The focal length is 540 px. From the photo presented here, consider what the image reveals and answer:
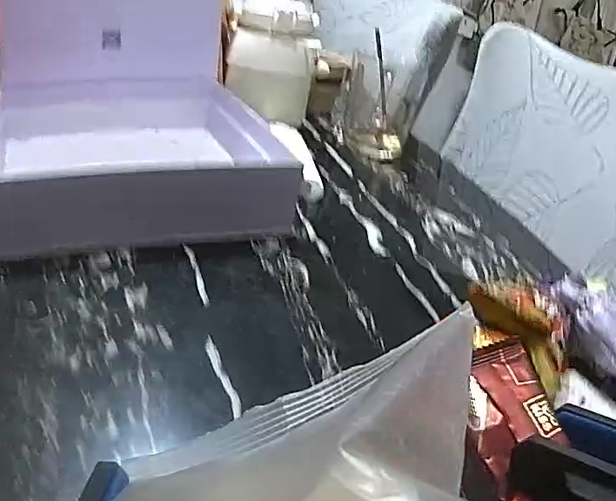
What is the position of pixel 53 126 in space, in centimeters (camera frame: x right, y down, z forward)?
(-24.4, -13.0, 47.6)

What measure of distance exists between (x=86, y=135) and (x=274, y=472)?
48.1 cm

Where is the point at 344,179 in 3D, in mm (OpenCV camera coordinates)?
(37, -69, 518)

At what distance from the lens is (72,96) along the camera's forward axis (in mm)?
472

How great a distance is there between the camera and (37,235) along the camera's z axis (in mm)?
310

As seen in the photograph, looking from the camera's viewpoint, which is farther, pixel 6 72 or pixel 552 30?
pixel 552 30

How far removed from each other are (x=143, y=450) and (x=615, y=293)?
0.470m

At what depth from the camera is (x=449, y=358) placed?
0.093 metres

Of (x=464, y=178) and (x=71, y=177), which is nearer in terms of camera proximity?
(x=71, y=177)

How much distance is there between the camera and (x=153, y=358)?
0.262 metres

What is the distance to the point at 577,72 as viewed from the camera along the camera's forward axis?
58.5 cm

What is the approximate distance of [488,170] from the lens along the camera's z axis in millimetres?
649

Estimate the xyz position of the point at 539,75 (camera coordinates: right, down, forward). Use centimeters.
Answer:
(29.4, -22.7, 60.6)

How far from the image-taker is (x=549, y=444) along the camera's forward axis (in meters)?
0.149

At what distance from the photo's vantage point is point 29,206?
0.981 ft

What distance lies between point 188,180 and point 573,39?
8.452ft

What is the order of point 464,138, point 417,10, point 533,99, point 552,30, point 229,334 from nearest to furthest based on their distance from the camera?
1. point 229,334
2. point 533,99
3. point 464,138
4. point 417,10
5. point 552,30

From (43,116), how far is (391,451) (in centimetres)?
49.5

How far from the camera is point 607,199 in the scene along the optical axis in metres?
0.515

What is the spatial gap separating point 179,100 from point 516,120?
400 millimetres

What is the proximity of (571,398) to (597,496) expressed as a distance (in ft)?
0.591

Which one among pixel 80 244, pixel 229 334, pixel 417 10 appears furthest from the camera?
pixel 417 10

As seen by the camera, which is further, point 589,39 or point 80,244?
point 589,39
